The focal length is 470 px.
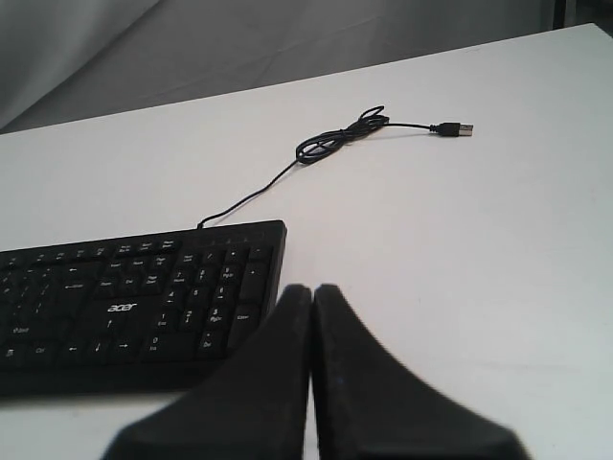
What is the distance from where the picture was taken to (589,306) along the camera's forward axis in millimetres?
292

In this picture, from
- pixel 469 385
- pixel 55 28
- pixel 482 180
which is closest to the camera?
pixel 469 385

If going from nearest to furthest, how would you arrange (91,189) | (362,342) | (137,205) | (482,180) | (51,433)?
(362,342) < (51,433) < (482,180) < (137,205) < (91,189)

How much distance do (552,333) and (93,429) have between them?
286 millimetres

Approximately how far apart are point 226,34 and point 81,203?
0.69 metres

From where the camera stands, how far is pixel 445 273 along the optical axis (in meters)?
0.34

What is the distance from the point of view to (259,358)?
79 millimetres

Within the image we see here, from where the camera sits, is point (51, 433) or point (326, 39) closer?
point (51, 433)

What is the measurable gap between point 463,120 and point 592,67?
6.49 inches

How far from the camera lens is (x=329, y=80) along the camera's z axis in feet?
2.13

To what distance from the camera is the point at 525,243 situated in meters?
0.34

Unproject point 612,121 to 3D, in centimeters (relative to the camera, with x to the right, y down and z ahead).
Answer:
(28.1, -8.2, 43.6)

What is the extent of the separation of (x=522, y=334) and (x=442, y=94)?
0.34m

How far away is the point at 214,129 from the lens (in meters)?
0.60

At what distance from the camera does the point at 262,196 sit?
46.1cm

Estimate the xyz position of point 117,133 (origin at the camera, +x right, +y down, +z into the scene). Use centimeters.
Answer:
(-26.0, -10.7, 65.6)

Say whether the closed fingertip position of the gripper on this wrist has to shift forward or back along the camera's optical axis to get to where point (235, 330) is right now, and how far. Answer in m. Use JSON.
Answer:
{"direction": "forward", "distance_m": 0.183}

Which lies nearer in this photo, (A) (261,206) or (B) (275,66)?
(A) (261,206)

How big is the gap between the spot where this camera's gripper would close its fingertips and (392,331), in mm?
201

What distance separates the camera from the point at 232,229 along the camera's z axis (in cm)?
39.1

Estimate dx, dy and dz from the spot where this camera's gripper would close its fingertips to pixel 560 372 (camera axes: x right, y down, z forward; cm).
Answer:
(14.0, 5.5, 14.4)

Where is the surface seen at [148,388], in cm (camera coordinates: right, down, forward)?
(-9.9, 11.1, 29.9)

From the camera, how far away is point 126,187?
1.738ft

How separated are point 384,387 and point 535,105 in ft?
1.61

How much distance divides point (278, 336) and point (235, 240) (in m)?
0.30

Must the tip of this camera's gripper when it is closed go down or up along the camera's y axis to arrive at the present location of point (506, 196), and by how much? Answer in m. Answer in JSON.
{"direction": "up", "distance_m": 0.045}

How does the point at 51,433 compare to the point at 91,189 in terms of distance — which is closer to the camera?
the point at 51,433
